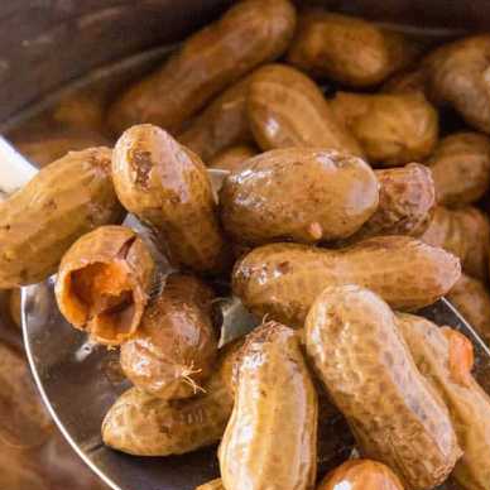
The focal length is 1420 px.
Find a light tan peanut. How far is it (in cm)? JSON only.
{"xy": [356, 264], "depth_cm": 25.8}
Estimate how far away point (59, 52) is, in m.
0.335
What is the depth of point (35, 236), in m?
0.258
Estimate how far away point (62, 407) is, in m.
0.278
